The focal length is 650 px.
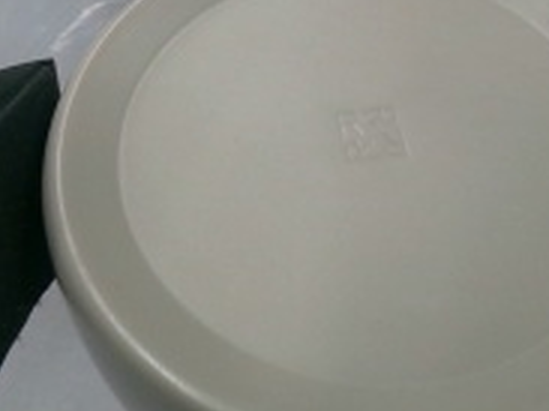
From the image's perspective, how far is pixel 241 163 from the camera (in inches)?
3.16

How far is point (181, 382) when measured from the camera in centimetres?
6.7

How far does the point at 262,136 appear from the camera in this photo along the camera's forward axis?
82mm

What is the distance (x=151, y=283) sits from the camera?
73 millimetres

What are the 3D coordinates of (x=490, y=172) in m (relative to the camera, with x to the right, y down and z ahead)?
(0.027, -0.004, 0.078)

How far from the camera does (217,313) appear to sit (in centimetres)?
7.2

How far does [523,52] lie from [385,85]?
0.02 m

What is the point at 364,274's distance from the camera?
0.240ft

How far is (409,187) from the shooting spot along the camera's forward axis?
3.07 inches

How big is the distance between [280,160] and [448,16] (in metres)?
0.03

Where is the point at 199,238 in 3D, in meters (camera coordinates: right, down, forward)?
(-0.008, 0.004, 0.076)

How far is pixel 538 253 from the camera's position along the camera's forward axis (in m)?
0.07

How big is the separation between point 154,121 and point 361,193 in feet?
0.09

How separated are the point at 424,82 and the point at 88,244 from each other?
47 mm

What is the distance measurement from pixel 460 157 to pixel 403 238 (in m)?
0.01

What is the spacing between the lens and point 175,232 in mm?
76

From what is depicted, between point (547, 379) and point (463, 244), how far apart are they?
0.66 inches

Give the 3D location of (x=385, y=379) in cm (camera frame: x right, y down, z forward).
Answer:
(1.1, 1.8, 6.7)
